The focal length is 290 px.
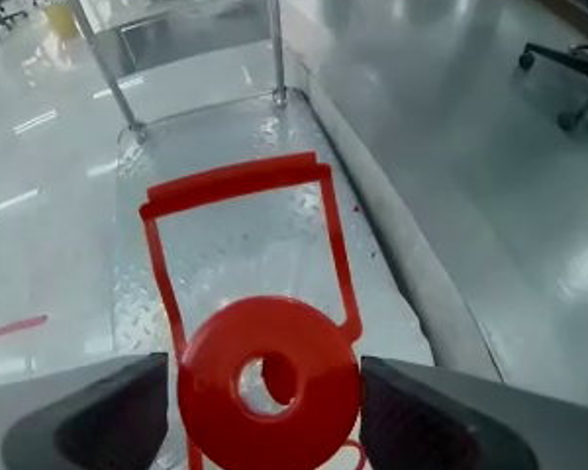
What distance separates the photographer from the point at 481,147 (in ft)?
2.275

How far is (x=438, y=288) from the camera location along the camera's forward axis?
0.575 meters

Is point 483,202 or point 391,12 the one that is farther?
point 391,12

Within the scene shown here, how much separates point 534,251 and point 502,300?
15.6cm

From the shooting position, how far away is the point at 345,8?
109.6 cm

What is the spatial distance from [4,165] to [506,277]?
6.577ft

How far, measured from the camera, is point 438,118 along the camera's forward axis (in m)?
0.742

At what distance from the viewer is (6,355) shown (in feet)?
2.288

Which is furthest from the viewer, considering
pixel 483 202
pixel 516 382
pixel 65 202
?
pixel 65 202

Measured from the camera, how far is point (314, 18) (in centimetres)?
105.0

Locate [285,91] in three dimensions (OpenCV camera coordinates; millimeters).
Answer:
(-23, -457, 879)

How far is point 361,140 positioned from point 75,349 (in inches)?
39.34

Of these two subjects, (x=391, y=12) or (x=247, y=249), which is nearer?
(x=247, y=249)

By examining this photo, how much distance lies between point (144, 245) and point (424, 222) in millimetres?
646

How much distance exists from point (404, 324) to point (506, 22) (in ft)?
5.161

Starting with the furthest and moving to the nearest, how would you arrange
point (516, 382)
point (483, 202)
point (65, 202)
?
point (65, 202), point (483, 202), point (516, 382)

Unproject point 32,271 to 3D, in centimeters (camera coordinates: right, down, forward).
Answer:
(-92.8, 14.6, 83.6)

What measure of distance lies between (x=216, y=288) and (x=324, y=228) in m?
0.284

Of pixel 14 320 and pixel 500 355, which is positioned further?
pixel 14 320

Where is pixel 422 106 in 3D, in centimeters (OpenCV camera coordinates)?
(36.7, -35.6, 76.6)

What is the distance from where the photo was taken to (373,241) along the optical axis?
0.685 metres

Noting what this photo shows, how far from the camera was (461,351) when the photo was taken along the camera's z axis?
0.543m

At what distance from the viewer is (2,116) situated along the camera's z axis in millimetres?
1287
